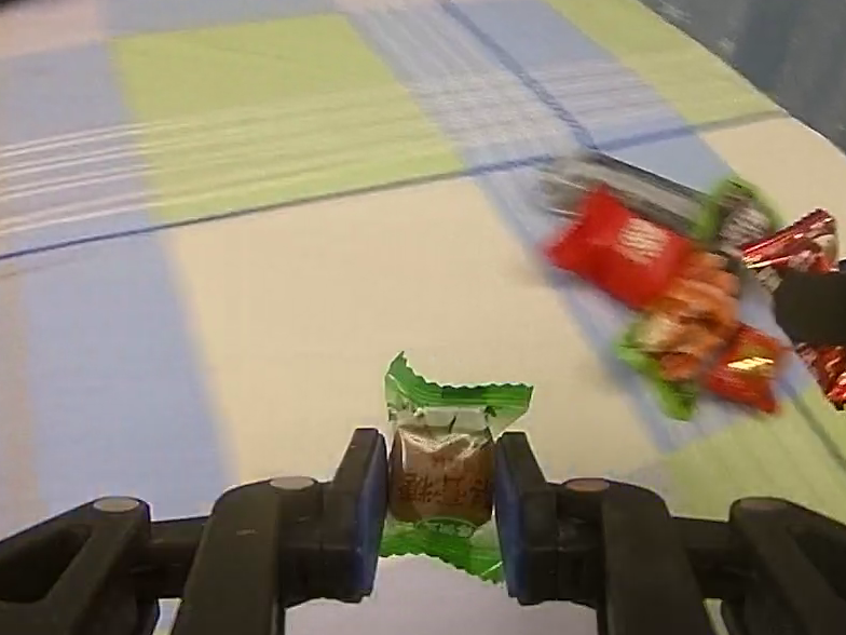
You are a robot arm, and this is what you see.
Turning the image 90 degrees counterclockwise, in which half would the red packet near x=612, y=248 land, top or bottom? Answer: Top
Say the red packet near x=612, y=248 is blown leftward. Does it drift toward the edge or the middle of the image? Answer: The middle
